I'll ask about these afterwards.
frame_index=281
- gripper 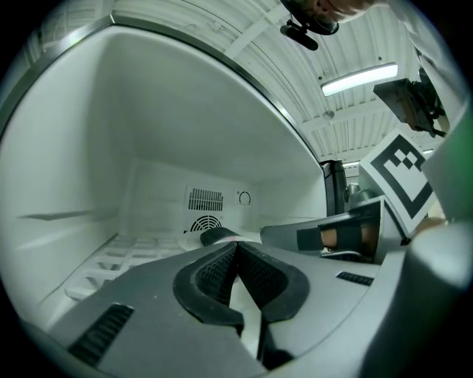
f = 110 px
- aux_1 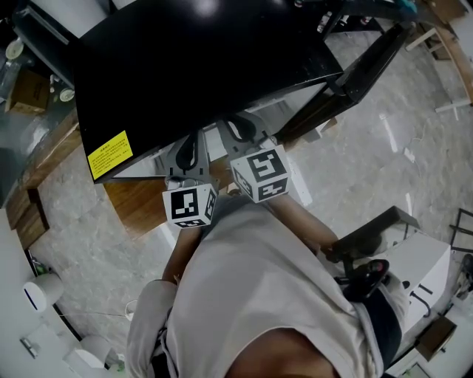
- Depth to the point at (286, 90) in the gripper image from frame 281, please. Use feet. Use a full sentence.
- From where the picture was taken, the point at (286, 90) in the gripper image from frame 281 is about 5.8 feet away.
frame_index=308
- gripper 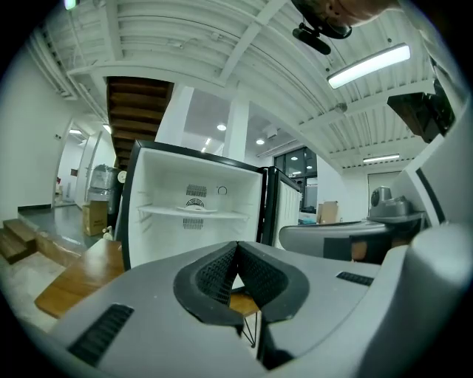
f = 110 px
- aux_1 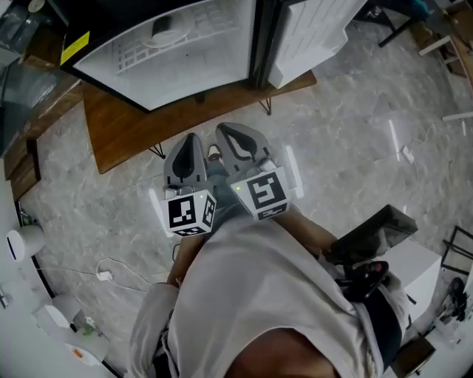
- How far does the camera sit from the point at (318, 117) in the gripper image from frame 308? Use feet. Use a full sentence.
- The estimated depth of the point at (318, 117) in the gripper image from frame 308 from the camera is 7.5 feet.
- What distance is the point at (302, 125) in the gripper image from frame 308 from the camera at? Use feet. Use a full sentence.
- The range from the camera to the point at (302, 125) in the gripper image from frame 308 is 8.9 feet.
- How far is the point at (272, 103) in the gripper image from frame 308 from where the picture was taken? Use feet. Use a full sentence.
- The point at (272, 103) in the gripper image from frame 308 sits 7.2 feet from the camera.
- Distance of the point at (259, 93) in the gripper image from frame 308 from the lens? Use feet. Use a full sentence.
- The z-distance from the camera to the point at (259, 93) in the gripper image from frame 308 is 6.6 feet.
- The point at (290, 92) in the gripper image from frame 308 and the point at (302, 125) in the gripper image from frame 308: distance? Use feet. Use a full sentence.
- A string stretched from the point at (290, 92) in the gripper image from frame 308 to the point at (302, 125) in the gripper image from frame 308 would measure 3.8 feet.
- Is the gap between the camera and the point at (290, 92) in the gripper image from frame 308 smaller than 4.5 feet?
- No
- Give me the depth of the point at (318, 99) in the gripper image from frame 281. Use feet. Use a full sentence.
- The point at (318, 99) in the gripper image from frame 281 is at a depth of 5.8 feet.
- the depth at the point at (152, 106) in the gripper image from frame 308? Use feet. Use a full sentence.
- Along the camera's viewing axis, the point at (152, 106) in the gripper image from frame 308 is 6.1 feet out.
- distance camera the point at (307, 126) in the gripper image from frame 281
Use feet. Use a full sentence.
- Along the camera's viewing axis, the point at (307, 126) in the gripper image from frame 281 is 8.3 feet out.
